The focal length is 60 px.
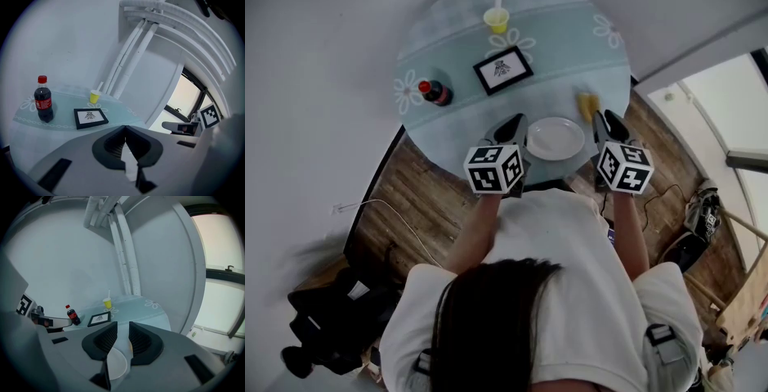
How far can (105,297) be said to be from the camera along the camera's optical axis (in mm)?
915

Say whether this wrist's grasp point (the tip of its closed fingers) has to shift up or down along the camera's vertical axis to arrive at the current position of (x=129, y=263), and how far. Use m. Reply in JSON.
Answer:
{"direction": "up", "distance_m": 0.373}

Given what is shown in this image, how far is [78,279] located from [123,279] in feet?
2.047

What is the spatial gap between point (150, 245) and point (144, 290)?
553mm

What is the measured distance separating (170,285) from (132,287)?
42.3 centimetres

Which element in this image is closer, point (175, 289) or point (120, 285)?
point (175, 289)

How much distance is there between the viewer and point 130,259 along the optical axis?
0.530 meters

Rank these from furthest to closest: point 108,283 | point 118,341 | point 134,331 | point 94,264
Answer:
point 108,283 → point 94,264 → point 118,341 → point 134,331

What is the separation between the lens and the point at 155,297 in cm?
68.6

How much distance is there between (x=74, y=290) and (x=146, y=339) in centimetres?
90.3

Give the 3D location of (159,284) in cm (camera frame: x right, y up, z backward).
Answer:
(41.5, 10.5, -58.9)

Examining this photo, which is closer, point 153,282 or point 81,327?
point 81,327

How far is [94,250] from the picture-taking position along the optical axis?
708 millimetres

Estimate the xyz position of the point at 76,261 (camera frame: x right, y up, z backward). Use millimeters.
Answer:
(-626, 439, -604)

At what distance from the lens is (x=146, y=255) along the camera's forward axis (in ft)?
1.867

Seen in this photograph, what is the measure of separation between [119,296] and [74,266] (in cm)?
73.2

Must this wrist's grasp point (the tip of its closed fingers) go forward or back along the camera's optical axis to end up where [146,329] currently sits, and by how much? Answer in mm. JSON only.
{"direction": "back", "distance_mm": 35}

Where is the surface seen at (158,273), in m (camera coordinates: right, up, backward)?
(0.392, 0.221, -0.549)

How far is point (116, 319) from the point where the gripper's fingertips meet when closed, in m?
0.261

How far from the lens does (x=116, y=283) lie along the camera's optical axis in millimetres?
1002

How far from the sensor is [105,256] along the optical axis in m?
0.822

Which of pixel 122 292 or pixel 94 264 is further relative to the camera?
pixel 122 292

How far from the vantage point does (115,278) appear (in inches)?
38.73

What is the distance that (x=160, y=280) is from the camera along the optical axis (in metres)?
0.562

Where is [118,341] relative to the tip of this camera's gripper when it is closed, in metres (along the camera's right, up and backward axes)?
(-0.010, -0.147, -0.098)

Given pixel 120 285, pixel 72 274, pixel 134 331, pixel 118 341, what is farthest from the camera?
pixel 120 285

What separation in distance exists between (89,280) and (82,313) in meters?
0.464
